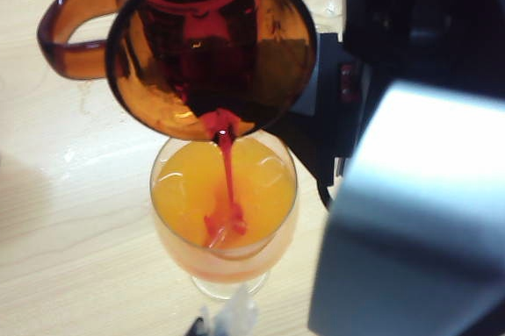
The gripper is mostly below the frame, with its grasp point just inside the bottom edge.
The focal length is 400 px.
**How far is the goblet at (224, 205) beyond where the jaws currently end, along the gripper axis?**
Approx. 92 mm.

**How far is the cup at (211, 51) from where the picture was taken?**
The camera is 123 mm from the cup at (211, 51).

